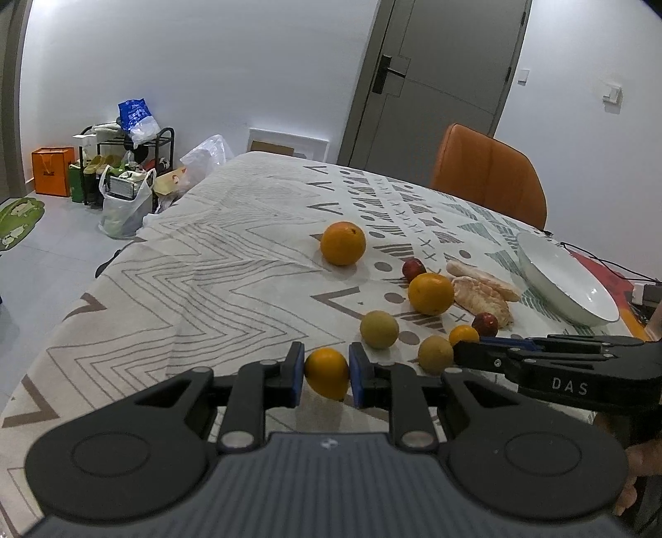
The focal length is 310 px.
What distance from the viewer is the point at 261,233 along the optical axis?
0.297 meters

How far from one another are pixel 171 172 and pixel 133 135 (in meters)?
0.326

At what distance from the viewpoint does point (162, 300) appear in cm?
20.0

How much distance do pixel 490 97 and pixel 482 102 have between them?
65 mm

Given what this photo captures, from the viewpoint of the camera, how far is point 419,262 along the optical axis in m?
0.285

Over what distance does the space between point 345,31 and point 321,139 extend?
0.657 metres

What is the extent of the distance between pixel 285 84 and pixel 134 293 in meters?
1.626

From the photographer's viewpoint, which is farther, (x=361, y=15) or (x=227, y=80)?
(x=227, y=80)

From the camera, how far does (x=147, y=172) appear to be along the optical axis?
4.350 feet

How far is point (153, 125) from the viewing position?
141.0cm

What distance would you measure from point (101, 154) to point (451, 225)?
79.59 inches

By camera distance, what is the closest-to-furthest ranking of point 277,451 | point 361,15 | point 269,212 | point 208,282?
point 277,451
point 208,282
point 269,212
point 361,15

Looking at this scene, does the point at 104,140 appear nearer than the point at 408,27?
No

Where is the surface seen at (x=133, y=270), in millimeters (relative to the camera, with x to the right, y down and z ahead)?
(-157, -5, 213)

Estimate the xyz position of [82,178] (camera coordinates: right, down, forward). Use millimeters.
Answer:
(-1555, -622, 1415)

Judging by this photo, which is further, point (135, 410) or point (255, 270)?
point (255, 270)

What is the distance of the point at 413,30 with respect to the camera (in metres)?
1.231

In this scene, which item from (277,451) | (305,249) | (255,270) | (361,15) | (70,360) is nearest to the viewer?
(277,451)

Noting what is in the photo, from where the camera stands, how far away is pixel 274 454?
0.054m

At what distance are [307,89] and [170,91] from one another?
2.660ft

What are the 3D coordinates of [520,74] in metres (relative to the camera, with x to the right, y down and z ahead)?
(1.124, -1.181, 1.244)

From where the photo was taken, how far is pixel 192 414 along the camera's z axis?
0.069m

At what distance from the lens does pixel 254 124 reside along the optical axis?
1.555 meters
